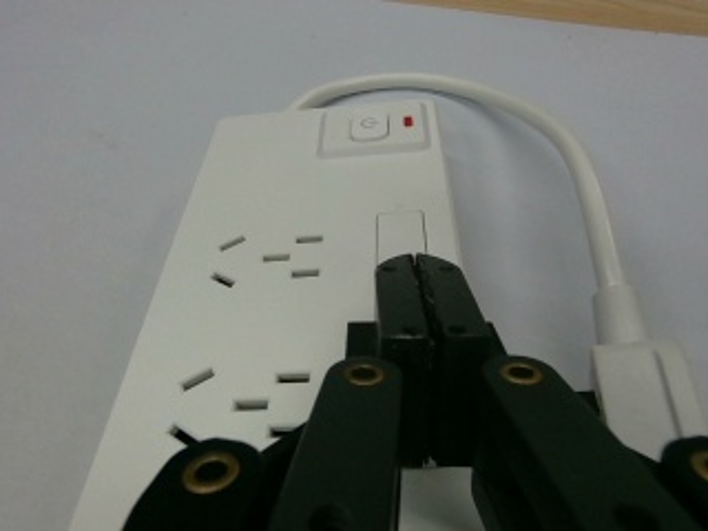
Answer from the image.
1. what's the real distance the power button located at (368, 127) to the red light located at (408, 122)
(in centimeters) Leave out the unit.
1.4
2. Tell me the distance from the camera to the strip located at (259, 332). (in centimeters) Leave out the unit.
12.1
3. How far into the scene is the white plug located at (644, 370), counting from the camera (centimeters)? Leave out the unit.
8.8
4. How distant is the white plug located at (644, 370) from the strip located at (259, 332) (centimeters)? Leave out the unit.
8.5
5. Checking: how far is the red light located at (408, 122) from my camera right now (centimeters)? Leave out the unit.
16.8
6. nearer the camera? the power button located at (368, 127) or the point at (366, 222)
point at (366, 222)
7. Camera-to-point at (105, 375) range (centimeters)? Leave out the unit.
14.9
